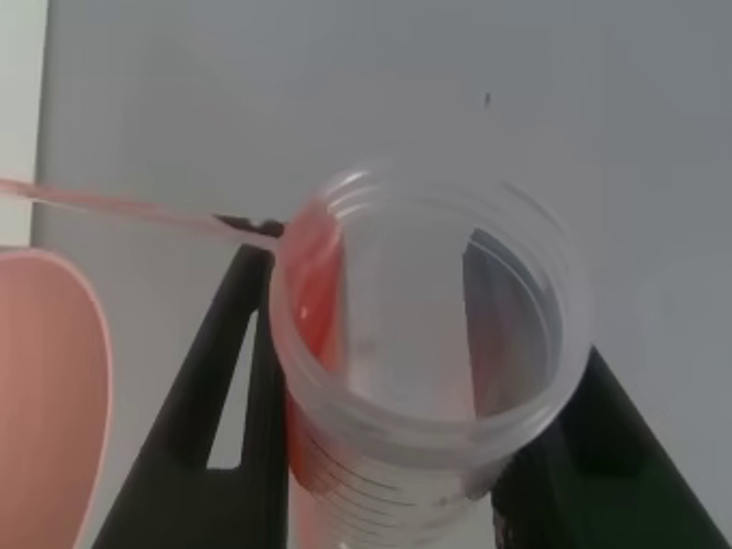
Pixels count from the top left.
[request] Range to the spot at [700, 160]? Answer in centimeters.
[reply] 28.1
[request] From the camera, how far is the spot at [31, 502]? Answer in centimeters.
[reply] 25.4
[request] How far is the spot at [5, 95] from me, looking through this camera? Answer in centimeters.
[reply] 28.3
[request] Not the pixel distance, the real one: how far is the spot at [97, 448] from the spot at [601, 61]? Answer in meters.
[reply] 0.248
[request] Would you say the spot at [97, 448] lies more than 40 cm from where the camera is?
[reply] nope
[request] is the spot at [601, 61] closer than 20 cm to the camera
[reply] nope
